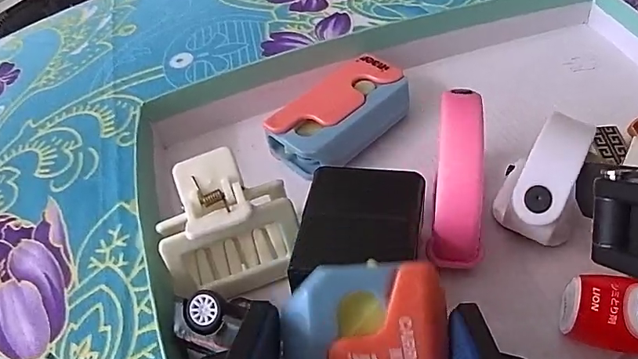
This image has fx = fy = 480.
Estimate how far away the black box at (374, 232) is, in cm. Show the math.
Real size ~ 3.9 cm
Endpoints: (298, 227), (420, 235)
Apparent size = sqrt((420 - 298)**2 + (235 - 227)**2) = 122 px
Distance from the camera = focal length * real size / apparent size = 480 * 3.9 / 122 = 15.3 cm
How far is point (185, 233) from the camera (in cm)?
15.7
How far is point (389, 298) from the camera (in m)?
0.107
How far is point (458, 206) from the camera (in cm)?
15.8
